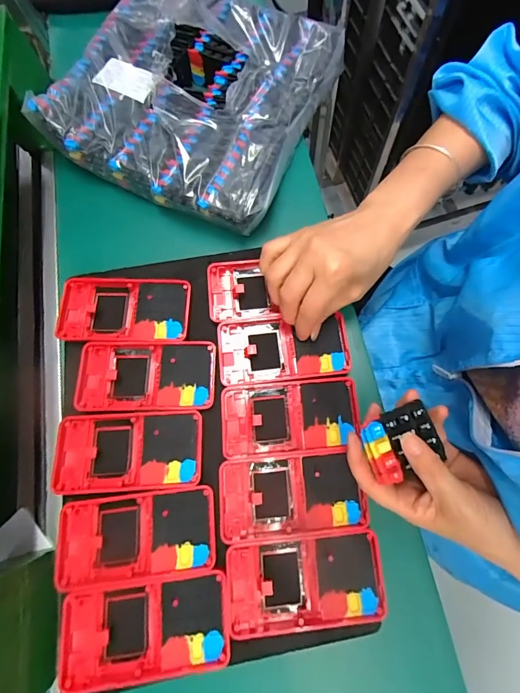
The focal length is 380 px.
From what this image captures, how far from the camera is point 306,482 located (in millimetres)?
342

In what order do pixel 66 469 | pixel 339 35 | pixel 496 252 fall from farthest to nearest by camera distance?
pixel 339 35 → pixel 66 469 → pixel 496 252

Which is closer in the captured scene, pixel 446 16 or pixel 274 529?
pixel 274 529

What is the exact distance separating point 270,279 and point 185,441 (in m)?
0.162

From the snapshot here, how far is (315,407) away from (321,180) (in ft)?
3.349

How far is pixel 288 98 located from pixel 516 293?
1.036 ft

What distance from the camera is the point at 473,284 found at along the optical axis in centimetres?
29.9

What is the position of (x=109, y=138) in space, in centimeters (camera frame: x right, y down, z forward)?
(-15.7, -22.1, 38.0)

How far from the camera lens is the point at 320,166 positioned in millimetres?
1133

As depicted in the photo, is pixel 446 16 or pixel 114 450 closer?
pixel 114 450

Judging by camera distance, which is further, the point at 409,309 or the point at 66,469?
the point at 409,309

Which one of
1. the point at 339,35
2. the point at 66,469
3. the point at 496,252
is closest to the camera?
the point at 496,252

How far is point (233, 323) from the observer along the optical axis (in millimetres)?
368

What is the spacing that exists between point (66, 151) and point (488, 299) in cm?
43.3

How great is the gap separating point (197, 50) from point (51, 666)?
1.984ft

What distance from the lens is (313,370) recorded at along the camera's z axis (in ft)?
1.171

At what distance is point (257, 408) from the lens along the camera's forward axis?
0.363 metres

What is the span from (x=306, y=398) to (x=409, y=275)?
0.655 feet

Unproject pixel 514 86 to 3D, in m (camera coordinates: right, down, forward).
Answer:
(0.229, -0.234, 0.295)

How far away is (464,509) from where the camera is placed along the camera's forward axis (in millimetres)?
276

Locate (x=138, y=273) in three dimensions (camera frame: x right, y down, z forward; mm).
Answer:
(-124, -78, 390)

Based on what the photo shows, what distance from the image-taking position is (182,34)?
0.415 meters

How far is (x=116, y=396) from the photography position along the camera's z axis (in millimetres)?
372
